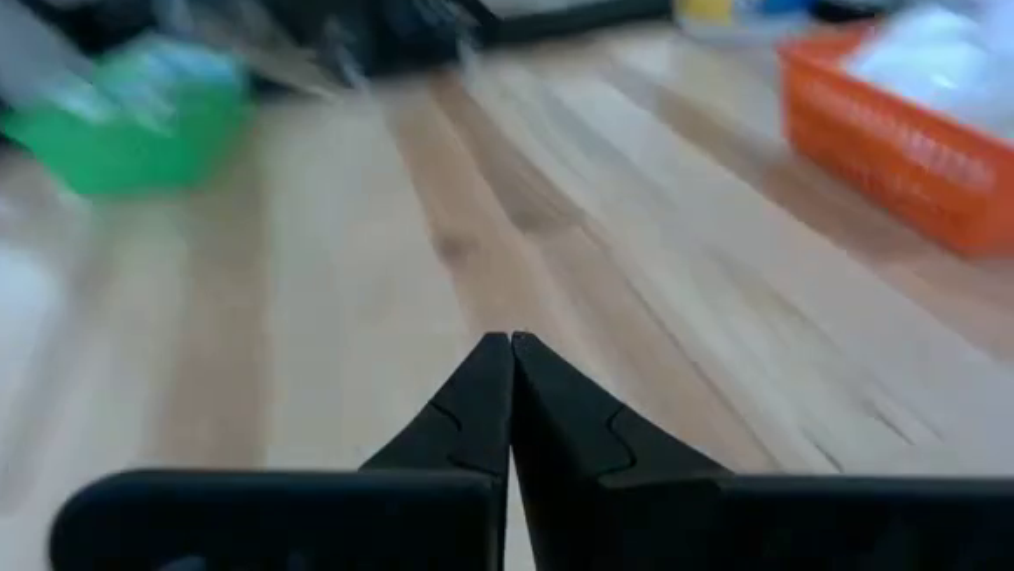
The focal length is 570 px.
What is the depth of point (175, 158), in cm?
36.8
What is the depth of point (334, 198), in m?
0.348
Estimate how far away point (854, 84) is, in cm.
26.8
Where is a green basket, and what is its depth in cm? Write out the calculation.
Position in the image: (131, 151)
Endpoints: (52, 171), (240, 75)
Size in pixels = √((240 − 52)² + (171 − 75)²) = 211 px
True size ≈ 13.4 cm
Distance from the camera = focal length × true size / size in pixels = 570 × 13.4 / 211 = 36.2 cm
